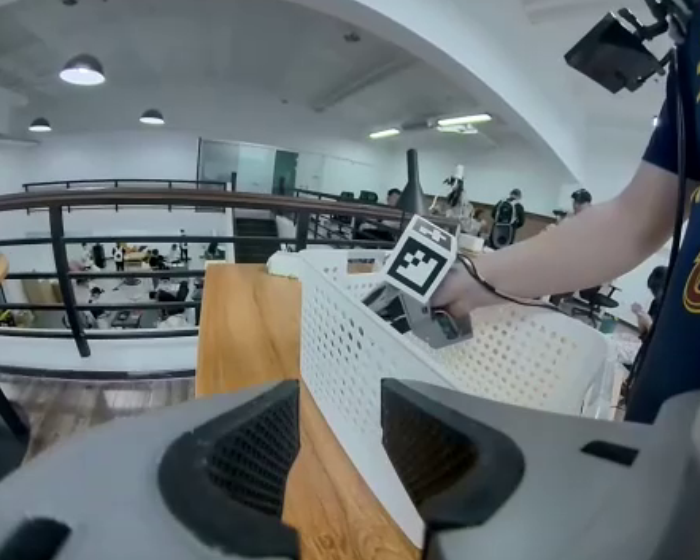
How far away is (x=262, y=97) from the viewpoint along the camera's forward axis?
16.032 ft

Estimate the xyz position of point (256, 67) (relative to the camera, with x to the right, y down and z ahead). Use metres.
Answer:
(-1.873, -4.325, 3.615)

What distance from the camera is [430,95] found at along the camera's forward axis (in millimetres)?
3944

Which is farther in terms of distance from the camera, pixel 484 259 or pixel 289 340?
pixel 289 340

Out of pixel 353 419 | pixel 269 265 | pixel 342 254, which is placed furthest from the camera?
pixel 269 265

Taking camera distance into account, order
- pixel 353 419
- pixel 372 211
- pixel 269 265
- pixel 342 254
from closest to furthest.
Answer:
pixel 353 419, pixel 342 254, pixel 269 265, pixel 372 211

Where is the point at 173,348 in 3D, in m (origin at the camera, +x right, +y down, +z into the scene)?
(-0.993, 0.404, 1.152)

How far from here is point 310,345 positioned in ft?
1.103

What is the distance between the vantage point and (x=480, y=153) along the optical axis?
4861 millimetres

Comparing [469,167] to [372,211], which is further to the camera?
[469,167]

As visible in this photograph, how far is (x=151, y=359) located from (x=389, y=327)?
1.473m

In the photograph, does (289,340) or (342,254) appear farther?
(289,340)

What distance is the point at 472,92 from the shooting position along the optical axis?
5.217 feet

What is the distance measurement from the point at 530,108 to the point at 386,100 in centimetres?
380.7

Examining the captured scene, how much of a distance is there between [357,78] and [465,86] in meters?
3.549

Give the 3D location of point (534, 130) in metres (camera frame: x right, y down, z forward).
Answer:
(1.978, -1.541, 1.923)

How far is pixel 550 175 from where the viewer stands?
11.994 ft

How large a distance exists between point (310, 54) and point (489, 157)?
4.359m

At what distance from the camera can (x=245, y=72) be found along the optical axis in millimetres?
3800

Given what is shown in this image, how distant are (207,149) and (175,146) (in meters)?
0.904

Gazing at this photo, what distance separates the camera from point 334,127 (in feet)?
19.915

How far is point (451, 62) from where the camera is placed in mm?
1233

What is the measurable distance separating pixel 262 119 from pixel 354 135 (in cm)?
263.8
